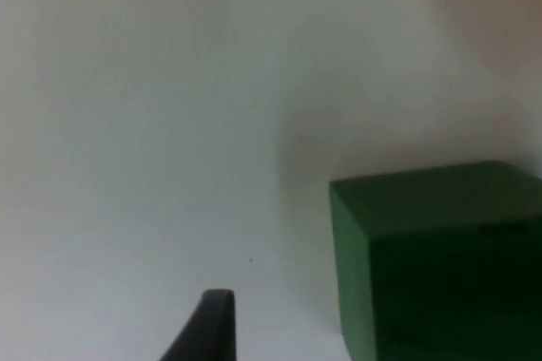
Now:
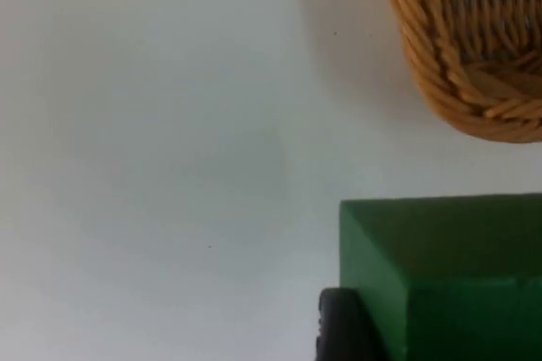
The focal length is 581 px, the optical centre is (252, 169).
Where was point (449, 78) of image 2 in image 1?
out of view
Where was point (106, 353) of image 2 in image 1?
out of view
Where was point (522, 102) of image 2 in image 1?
out of view
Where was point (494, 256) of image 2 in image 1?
on the gripper
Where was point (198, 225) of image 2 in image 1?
[234, 232]
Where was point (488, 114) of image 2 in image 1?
out of view
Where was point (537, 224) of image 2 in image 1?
on the gripper
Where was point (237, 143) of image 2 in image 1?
[289, 112]
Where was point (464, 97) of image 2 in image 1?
out of view
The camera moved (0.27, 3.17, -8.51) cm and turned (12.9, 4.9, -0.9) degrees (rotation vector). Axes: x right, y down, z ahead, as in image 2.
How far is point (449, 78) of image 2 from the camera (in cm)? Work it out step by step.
Match in image 1: out of view, so can't triangulate
Estimated depth ≈ 19.1 cm
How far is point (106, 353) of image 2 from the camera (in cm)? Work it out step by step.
Match in image 1: out of view, so can't triangulate
Estimated depth ≈ 24.1 cm
